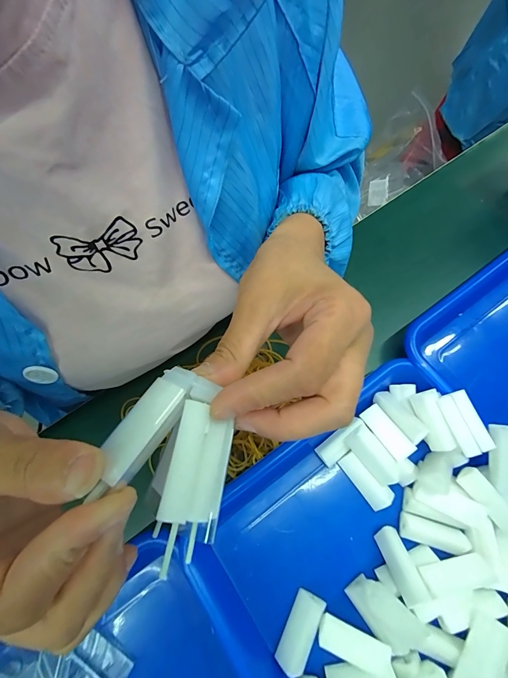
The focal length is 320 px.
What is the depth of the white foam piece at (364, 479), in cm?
25.5
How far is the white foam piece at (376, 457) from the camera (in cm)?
25.3
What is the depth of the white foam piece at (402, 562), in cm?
22.5
